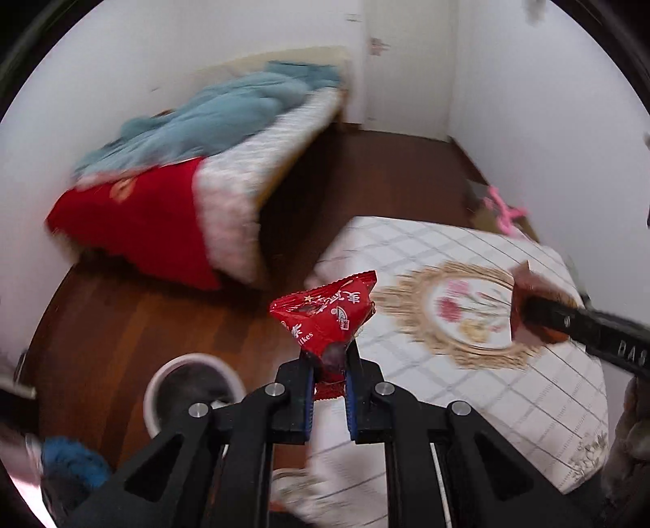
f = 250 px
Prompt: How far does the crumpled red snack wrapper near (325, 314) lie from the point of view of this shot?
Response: ~0.101 metres.

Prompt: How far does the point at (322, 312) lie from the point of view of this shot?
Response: ~0.102 metres.

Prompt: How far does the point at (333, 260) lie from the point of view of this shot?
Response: ~0.550 metres.

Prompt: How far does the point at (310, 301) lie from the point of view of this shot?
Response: ~0.108 metres.

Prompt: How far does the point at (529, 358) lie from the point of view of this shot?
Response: ~0.294 metres.

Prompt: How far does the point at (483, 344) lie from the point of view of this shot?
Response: ~0.323 metres.

